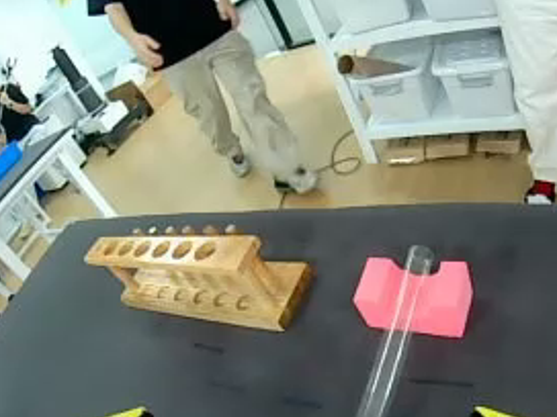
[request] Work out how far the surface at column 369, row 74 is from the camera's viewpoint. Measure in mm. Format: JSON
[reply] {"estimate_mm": 1551}
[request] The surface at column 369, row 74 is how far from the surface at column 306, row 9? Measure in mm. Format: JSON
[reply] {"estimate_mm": 343}
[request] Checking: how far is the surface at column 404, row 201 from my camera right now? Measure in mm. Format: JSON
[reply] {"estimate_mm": 1591}
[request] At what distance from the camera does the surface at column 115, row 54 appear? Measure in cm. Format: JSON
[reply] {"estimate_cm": 456.0}
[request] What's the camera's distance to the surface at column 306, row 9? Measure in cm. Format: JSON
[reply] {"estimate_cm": 144.1}
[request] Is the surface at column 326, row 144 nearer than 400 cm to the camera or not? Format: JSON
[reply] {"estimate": true}
